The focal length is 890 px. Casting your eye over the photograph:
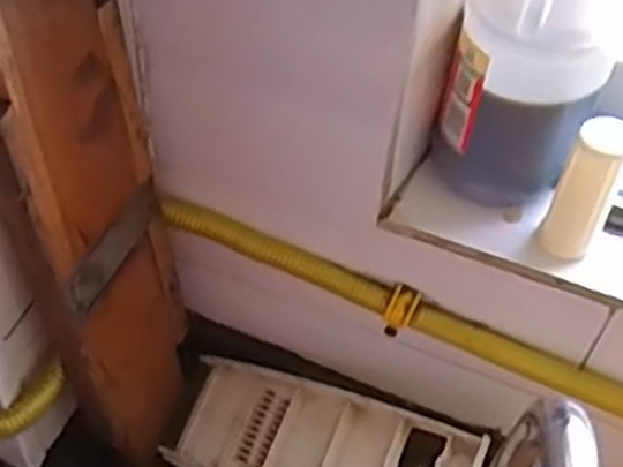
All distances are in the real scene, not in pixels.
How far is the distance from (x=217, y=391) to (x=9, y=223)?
0.911ft

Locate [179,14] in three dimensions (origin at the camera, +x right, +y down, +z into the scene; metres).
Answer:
(-0.085, -0.139, 0.565)

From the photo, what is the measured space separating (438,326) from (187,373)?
0.760ft

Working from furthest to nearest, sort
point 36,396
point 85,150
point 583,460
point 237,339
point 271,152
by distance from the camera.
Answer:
point 237,339
point 271,152
point 36,396
point 85,150
point 583,460

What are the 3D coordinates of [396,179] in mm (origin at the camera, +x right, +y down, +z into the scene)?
(51, -34, 585)

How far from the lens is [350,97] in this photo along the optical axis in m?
0.65

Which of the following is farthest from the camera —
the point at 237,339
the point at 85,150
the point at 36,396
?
the point at 237,339

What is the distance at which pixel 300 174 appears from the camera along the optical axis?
26.32 inches

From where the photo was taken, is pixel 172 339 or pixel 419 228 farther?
pixel 172 339

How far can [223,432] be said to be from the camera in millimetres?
709

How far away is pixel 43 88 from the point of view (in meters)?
0.46

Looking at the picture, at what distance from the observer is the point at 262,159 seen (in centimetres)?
65.5

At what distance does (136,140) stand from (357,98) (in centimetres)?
17.0

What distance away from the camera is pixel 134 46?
558mm

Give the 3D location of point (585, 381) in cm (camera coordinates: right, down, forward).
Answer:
(17.1, 9.5, 60.7)

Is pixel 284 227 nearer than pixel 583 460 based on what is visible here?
No

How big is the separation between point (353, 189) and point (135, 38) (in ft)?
0.68

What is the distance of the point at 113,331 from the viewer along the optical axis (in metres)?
0.59

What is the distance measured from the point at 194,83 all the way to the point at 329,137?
0.11 m

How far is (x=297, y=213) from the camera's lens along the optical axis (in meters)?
0.68

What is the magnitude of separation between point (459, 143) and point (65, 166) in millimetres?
239

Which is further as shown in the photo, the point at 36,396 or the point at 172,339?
the point at 172,339

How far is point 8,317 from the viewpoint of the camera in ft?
1.79
